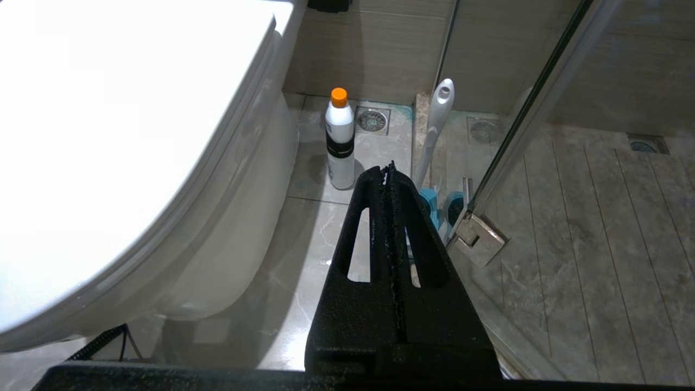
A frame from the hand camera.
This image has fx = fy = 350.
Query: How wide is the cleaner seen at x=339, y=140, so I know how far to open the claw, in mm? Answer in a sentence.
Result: The cleaner seen at x=339, y=140 has a width of 59 mm.
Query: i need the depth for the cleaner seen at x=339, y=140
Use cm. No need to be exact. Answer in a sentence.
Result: The z-distance from the camera to the cleaner seen at x=339, y=140 is 75 cm.
